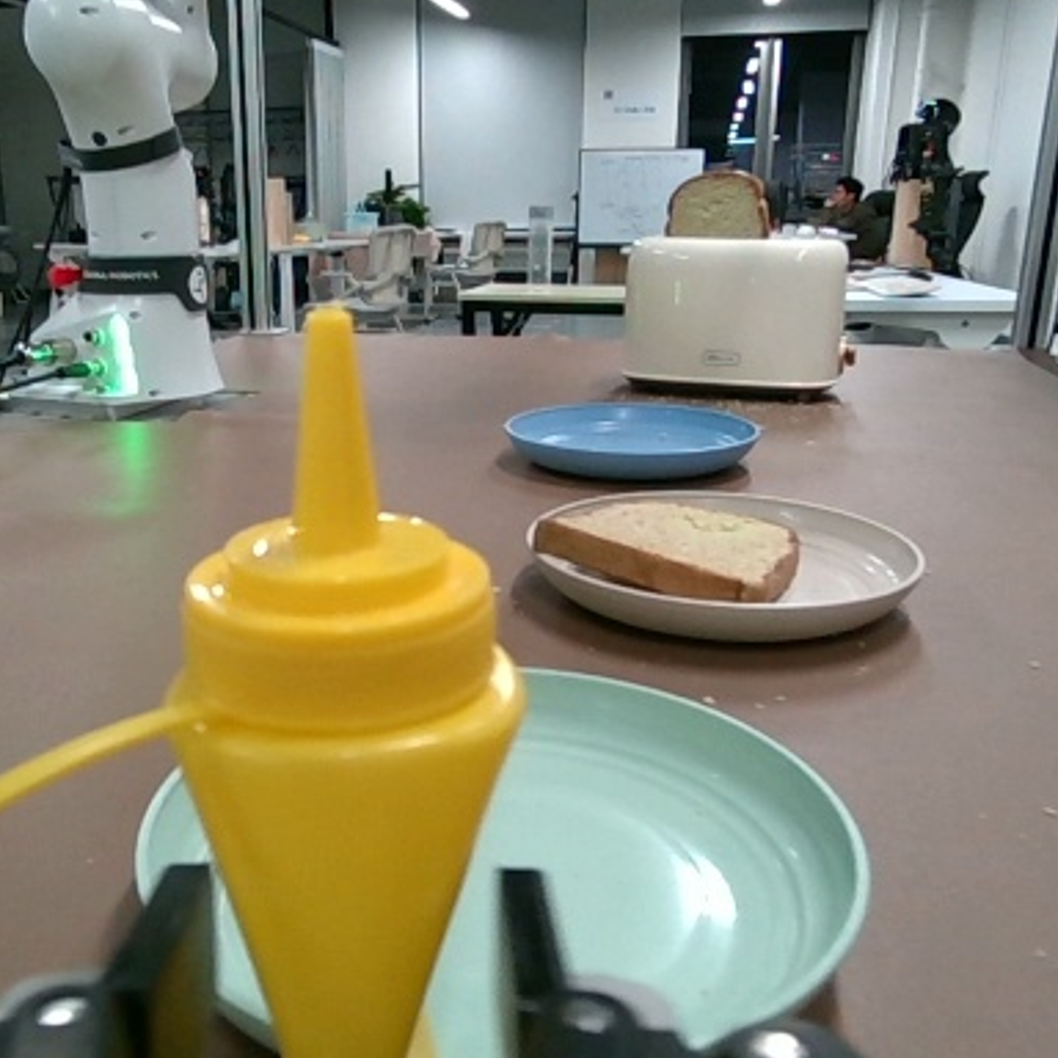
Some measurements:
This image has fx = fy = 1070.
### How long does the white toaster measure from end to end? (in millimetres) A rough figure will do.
Around 229 mm long.

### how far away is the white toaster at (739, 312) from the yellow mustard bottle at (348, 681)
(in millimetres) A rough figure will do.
~1090 mm

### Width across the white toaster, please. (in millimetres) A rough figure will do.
Something like 152 mm.

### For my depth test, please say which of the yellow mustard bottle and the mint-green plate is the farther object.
The mint-green plate is deeper.

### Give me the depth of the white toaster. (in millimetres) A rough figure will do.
Looks like 1118 mm.

